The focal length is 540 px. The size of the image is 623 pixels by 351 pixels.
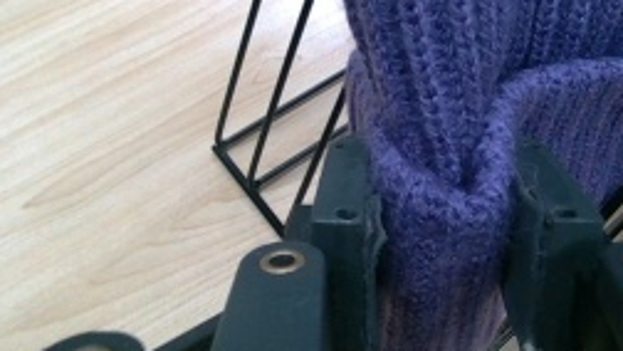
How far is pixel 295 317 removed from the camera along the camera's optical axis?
6.0 cm

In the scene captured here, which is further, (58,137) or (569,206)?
(58,137)

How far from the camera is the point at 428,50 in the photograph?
0.071m

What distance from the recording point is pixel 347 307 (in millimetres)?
73

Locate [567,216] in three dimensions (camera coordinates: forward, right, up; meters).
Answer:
(0.068, 0.034, -0.006)

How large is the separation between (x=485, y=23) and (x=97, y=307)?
22.0cm

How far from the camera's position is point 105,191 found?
10.72 inches

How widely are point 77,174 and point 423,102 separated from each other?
243mm

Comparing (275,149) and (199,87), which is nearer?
(275,149)

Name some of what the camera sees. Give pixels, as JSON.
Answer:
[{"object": "rack", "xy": [288, 70]}]

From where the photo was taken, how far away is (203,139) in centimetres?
28.4

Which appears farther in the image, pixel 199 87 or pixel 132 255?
pixel 199 87

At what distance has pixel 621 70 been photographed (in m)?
0.084

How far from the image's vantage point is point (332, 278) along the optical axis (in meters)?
0.072

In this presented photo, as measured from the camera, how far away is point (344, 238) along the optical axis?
0.232ft

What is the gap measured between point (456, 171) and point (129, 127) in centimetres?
24.5

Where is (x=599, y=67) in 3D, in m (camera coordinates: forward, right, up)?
(0.084, 0.048, 0.018)

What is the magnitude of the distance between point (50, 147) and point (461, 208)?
10.37 inches
